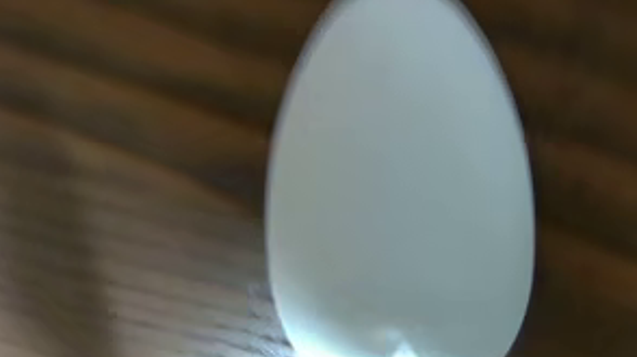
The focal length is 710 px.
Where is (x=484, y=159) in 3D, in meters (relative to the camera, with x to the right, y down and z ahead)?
(0.023, -0.003, 0.098)

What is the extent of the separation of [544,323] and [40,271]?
0.255 feet

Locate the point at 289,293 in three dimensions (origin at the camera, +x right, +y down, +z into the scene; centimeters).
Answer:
(-0.4, 1.7, 10.4)

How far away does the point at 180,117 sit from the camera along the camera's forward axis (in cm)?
10.3

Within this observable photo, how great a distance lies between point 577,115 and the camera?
97 millimetres

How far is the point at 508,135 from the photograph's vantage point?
9.7 centimetres

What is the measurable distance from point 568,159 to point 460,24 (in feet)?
0.080

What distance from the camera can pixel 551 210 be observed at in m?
0.100

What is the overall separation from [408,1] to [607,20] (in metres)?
0.027

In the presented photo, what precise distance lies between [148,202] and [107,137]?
0.035 feet

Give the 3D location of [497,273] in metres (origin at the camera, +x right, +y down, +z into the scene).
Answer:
(0.026, 0.014, 0.101)

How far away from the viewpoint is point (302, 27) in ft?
0.323

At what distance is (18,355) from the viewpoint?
11.5 cm

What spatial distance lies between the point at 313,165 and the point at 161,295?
0.032 meters

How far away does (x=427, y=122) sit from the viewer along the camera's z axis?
98 millimetres

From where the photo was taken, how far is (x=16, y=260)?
0.111 m

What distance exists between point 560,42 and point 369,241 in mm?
38

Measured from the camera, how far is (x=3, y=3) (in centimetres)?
10.2
